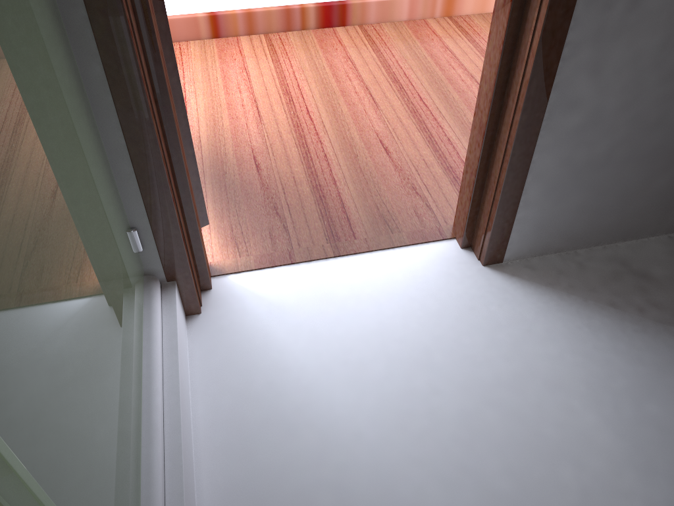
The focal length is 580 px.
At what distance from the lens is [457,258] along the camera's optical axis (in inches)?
62.8

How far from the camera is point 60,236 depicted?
0.73 metres

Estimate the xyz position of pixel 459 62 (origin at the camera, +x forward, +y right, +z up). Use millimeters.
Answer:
(2406, 506, 783)

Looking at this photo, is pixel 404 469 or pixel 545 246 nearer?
pixel 404 469

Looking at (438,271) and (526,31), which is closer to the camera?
(526,31)

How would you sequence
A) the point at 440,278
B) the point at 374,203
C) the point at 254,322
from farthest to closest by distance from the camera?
the point at 374,203
the point at 440,278
the point at 254,322

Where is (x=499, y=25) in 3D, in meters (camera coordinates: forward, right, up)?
(1.21, 0.34, 0.47)

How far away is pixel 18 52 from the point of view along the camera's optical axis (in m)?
0.68

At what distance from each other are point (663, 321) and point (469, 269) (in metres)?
0.48

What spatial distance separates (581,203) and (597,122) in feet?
0.80

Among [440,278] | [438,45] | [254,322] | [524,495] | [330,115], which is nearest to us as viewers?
[524,495]

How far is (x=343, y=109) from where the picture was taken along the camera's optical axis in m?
2.14

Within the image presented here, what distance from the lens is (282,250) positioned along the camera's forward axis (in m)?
1.61

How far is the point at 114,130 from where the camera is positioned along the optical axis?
3.50 feet

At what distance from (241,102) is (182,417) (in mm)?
1371

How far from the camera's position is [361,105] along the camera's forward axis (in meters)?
2.16

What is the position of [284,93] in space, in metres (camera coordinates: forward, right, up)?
(2.22, -0.20, 0.61)

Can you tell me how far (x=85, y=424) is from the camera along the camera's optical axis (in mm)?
715

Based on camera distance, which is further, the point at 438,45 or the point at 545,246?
the point at 438,45

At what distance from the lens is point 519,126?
50.0 inches

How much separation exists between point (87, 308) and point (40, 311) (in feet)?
0.60

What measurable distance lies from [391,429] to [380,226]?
0.64 meters

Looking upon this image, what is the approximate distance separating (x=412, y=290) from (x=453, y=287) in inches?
4.3
